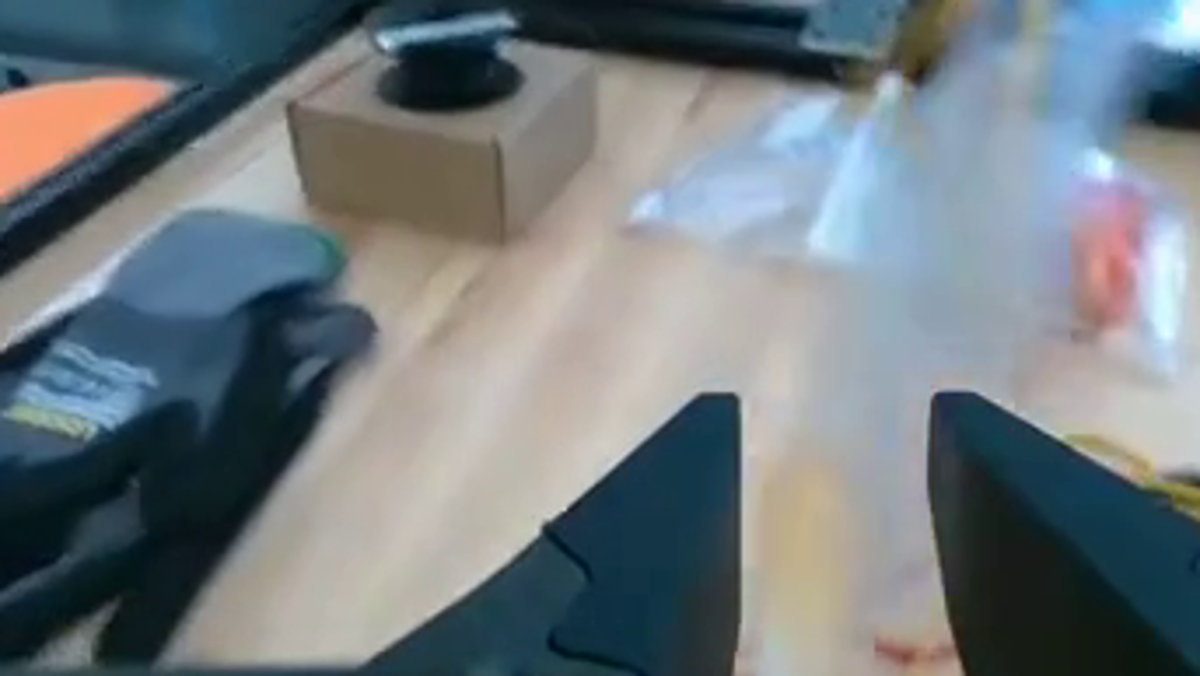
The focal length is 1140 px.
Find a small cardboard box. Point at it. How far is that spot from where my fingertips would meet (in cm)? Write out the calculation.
Where the fingertips would meet: at (847, 453), depth ≈ 11.0 cm
Small cardboard box: at (449, 173), depth ≈ 49.3 cm
Forward = object depth - fingertip depth = 49.3 - 11.0 = 38.3 cm
Right of the fingertips ≈ -13.7 cm
Down from the fingertips ≈ -5.4 cm
Total distance = sqrt(forward^2 + right^2 + down^2) = sqrt(38.3^2 + (-13.7)^2 + (-5.4)^2) = 41.0 cm
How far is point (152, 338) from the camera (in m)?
0.41
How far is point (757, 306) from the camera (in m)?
0.47
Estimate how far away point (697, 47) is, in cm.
68.2
